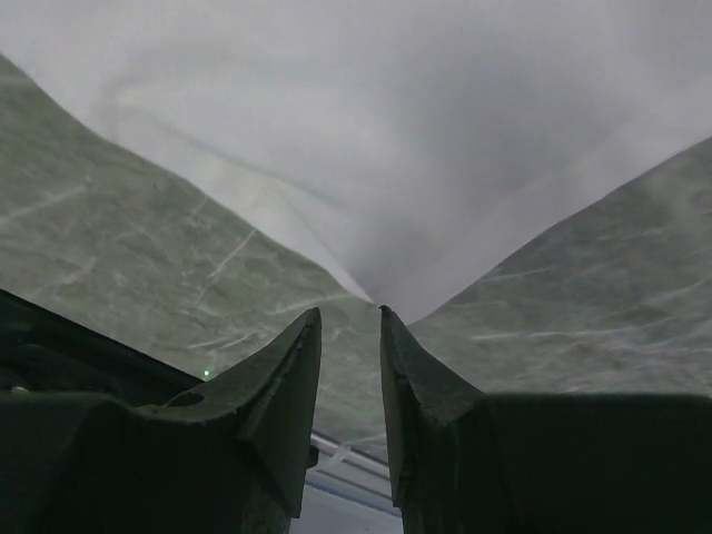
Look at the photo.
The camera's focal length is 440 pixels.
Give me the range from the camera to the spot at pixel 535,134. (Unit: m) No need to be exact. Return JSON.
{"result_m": 0.15}
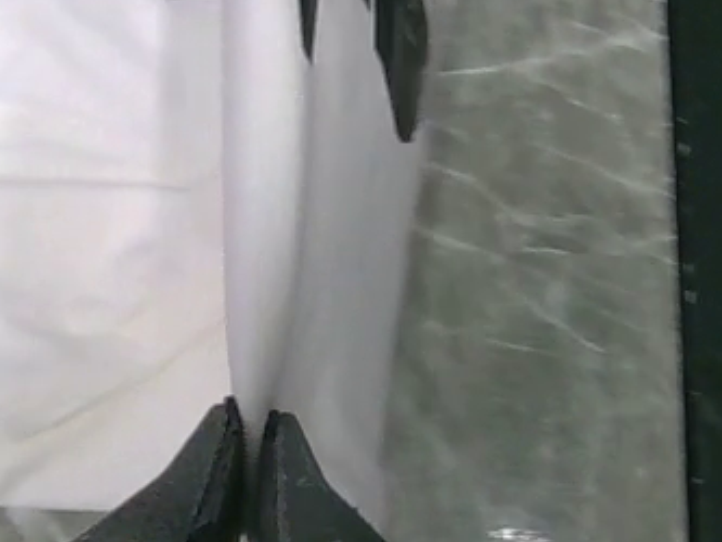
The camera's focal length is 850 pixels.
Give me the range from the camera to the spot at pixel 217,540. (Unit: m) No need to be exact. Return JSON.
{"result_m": 0.09}
